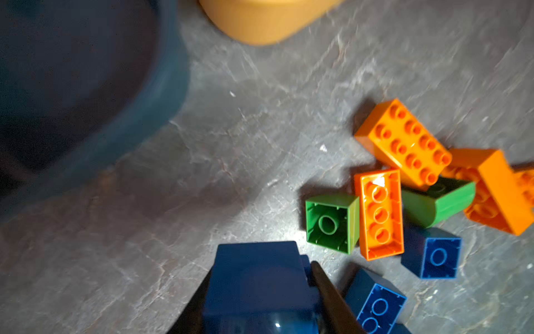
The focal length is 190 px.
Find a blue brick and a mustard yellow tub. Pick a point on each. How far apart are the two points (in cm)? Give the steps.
Blue brick: at (262, 298), depth: about 6.6 cm
Mustard yellow tub: at (258, 22), depth: about 9.6 cm
Gap in the image plane: about 11.1 cm
Depth gap = 9.6 - 6.6 = 3.0 cm
Total distance = sqrt(gap in the image plane^2 + depth gap^2) = sqrt(11.1^2 + 3.0^2) = 11.5 cm
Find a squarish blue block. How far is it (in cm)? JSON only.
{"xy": [375, 301], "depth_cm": 14.6}
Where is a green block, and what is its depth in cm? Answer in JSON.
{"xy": [325, 217], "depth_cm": 14.5}
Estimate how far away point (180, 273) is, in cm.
14.9
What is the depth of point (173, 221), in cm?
14.4
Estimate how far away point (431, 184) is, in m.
0.139
